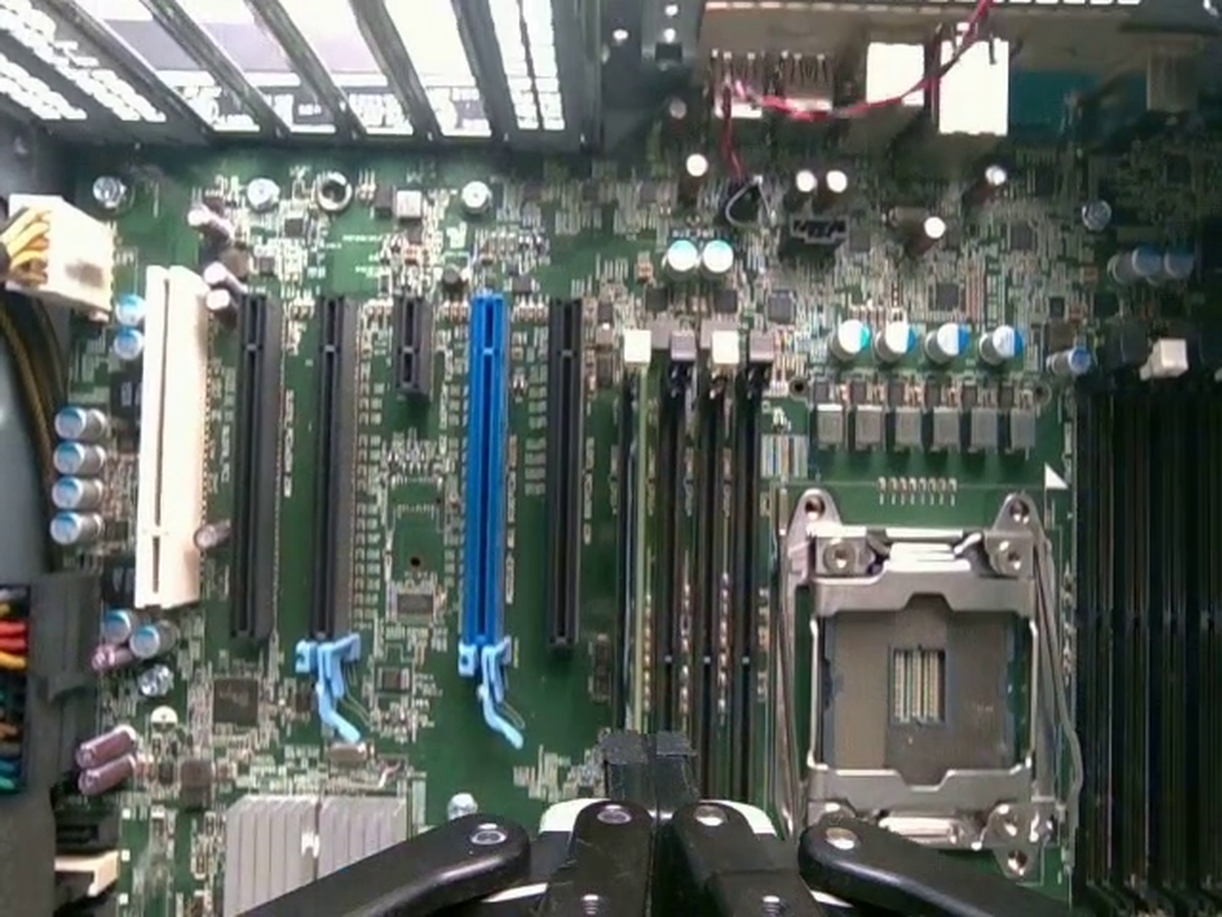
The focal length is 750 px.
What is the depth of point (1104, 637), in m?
0.20
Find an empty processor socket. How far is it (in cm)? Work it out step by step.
Location: (915, 679)
Edge pixels: (802, 679), (1035, 674)
Span in the image = sqrt((1035 - 802)^2 + (679 - 674)^2) = 233 px
True span: about 6.3 cm
Depth = focal length * true span / span in the image = 750 * 6.3 / 233 = 20.3 cm
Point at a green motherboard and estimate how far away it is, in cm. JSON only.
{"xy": [421, 440], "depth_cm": 20.4}
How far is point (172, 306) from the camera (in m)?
0.19
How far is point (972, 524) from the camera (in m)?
0.20
